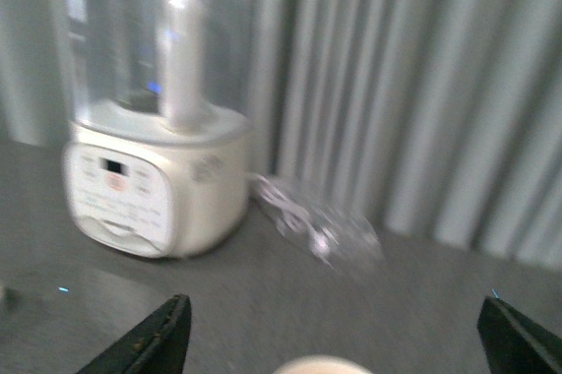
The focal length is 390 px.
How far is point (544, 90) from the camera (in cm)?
57.3
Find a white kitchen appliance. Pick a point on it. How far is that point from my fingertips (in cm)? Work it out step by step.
Where the fingertips would meet: at (327, 308), depth ≈ 10.0 cm
White kitchen appliance: at (156, 158), depth ≈ 44.2 cm
Ahead = object depth − fingertip depth = 44.2 − 10.0 = 34.2 cm
Right of the fingertips ≈ -16.6 cm
Down from the fingertips ≈ -9.2 cm
Straight-line distance = √(ahead² + right² + down²) = √(34.2² + (-16.6)² + (-9.2)²) = 39.1 cm
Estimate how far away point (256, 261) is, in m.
0.56
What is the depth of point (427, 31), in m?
0.57
